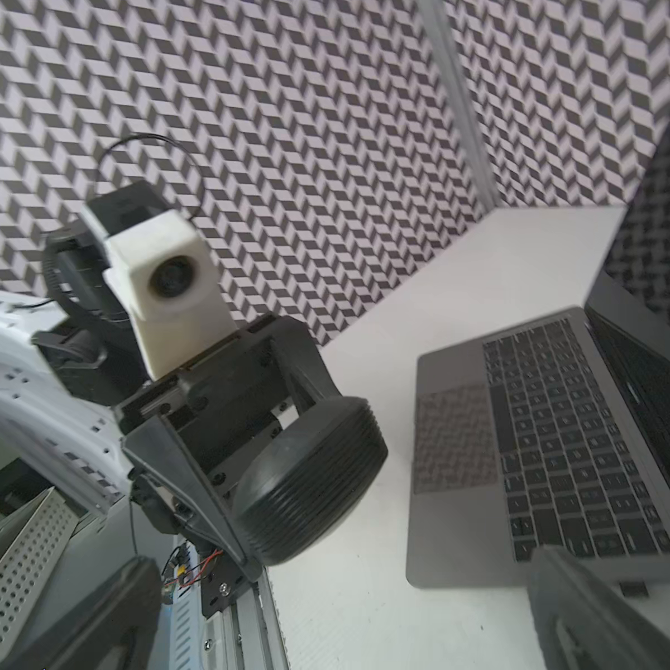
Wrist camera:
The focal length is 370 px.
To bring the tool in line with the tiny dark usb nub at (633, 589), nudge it right.
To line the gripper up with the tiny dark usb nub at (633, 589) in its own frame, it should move 0.21 m right and 0.15 m down.
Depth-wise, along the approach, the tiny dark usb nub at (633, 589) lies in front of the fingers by 0.09 m.
